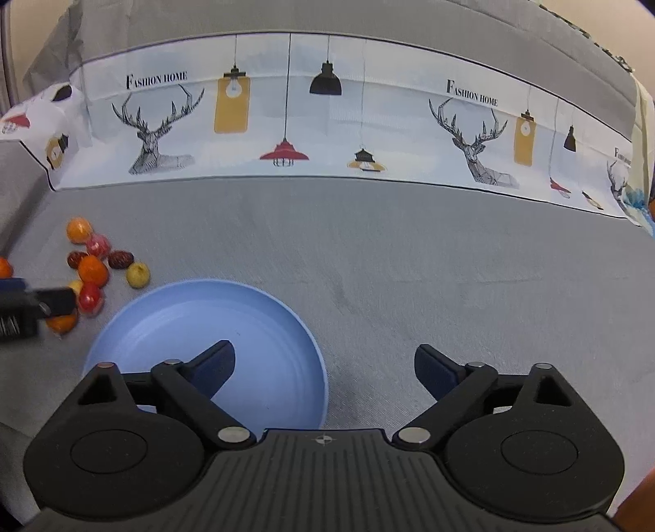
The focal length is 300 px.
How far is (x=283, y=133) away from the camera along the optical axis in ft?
1.631

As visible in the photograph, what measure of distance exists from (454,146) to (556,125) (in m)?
0.314

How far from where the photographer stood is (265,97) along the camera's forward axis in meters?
0.476

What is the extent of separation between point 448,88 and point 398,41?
0.440 feet

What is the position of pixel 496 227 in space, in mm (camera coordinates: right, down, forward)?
(259, -72, 408)

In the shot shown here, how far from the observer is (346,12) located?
0.399m

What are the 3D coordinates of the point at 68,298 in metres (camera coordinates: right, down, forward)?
(-0.240, 0.021, 0.211)

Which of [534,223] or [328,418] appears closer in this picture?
[328,418]

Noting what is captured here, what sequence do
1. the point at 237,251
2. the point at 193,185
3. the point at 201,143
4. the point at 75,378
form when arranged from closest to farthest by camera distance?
1. the point at 75,378
2. the point at 237,251
3. the point at 193,185
4. the point at 201,143

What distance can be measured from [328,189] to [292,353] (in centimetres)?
26.7

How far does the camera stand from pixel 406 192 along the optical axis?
1.449 feet

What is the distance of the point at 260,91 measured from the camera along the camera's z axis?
470 millimetres

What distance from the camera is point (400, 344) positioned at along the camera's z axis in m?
0.264

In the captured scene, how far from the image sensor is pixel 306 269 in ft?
1.042

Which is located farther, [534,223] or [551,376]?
[534,223]

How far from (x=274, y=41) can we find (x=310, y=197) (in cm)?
31.9

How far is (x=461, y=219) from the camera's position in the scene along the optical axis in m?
0.410

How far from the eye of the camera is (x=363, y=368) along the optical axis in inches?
9.64

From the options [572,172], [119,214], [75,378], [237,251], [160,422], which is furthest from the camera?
[572,172]

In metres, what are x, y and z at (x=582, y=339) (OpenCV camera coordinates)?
(0.317, 0.080, 0.272)

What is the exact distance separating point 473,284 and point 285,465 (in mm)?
328

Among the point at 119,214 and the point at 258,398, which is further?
the point at 119,214

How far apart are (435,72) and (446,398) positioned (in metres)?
0.606
